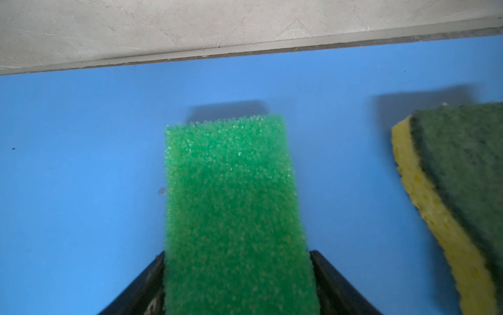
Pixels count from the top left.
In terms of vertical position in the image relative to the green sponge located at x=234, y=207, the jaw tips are further down.
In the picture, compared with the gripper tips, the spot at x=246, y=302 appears lower.
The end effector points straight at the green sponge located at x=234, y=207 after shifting 2 mm to the left and 29 mm up.
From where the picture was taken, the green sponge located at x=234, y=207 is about 84 mm away.
